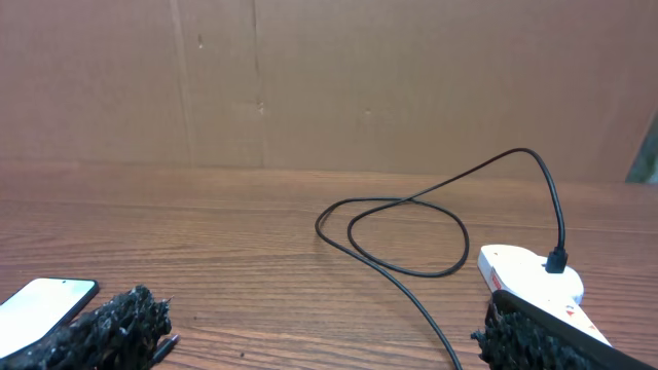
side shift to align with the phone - 0.27 m left
